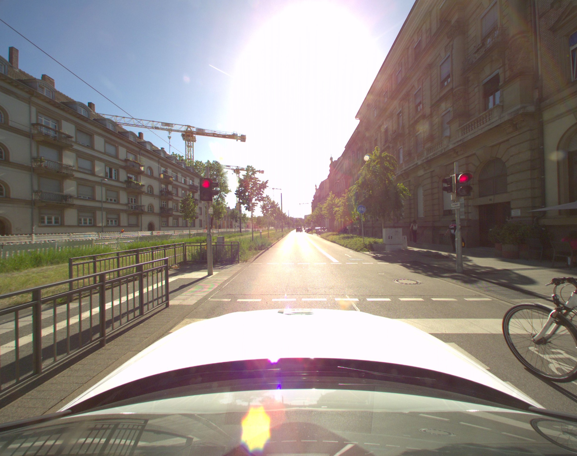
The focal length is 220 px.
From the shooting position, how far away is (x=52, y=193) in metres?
22.0

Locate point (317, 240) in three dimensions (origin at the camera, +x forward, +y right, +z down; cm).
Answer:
(2763, 315, 173)

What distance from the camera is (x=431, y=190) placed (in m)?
16.5

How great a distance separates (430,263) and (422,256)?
217 cm

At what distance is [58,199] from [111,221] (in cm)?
708

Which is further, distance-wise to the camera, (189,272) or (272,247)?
(272,247)

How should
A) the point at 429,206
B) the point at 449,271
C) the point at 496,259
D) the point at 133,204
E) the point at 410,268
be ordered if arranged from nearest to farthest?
1. the point at 449,271
2. the point at 410,268
3. the point at 496,259
4. the point at 429,206
5. the point at 133,204

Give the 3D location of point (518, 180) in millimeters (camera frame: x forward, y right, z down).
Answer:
(10009, 10486, -2131)

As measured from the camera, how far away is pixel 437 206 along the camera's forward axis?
16.1 m

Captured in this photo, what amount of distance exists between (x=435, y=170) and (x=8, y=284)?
22.1m

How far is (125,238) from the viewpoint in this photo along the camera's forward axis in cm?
1776

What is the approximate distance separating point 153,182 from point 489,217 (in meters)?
44.6

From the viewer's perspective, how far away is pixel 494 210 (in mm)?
12033

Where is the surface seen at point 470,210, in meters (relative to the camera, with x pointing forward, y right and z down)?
(13.01, 10.71, -0.98)

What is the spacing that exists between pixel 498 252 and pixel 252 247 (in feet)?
41.6

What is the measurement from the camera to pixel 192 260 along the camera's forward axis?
970 centimetres

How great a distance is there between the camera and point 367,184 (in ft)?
53.0

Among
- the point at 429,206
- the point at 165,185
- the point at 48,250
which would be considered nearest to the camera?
the point at 48,250

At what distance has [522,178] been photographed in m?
9.81

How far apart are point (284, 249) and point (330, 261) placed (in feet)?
20.6

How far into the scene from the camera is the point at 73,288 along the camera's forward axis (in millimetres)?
5440

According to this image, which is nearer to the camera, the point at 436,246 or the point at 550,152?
the point at 550,152

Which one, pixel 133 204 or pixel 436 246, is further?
pixel 133 204
